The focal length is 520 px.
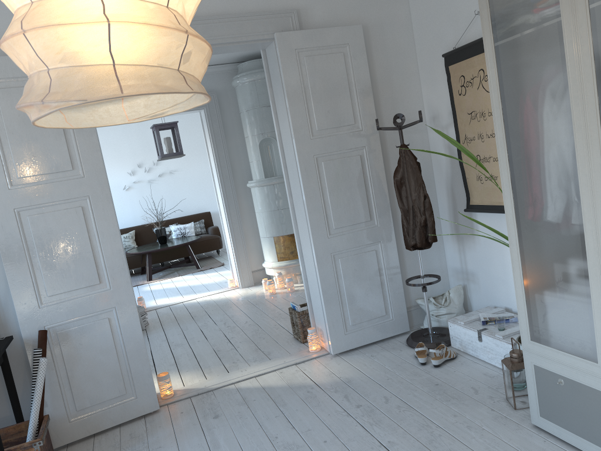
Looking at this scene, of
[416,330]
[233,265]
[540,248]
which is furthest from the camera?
[233,265]

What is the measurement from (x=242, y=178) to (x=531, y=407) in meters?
4.85

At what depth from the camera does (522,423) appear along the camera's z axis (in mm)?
2574

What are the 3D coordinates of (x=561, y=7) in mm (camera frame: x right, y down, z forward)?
(950, -829, 1896)

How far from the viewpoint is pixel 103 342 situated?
3281mm

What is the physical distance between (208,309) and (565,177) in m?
3.87

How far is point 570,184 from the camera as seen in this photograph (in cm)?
419

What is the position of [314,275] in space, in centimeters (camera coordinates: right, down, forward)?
(11, 30, 389)

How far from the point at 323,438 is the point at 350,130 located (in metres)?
2.13

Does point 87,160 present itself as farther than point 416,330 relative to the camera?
No

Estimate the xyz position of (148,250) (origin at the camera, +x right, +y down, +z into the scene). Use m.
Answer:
(-2.48, 0.25, 8.50)

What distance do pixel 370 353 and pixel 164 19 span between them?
3321 mm

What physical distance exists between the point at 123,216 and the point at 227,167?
168 inches

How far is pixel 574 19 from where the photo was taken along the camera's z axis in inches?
73.0

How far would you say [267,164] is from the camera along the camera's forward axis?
20.9 feet

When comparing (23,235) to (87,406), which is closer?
(23,235)

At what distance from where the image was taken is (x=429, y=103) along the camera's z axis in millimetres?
3999

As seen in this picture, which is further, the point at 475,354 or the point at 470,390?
the point at 475,354

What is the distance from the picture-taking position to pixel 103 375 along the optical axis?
129 inches

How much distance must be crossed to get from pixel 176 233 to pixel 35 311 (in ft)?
22.2

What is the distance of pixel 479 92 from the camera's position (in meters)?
3.41

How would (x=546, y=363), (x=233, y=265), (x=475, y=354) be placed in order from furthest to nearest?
(x=233, y=265)
(x=475, y=354)
(x=546, y=363)

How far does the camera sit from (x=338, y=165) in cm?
377
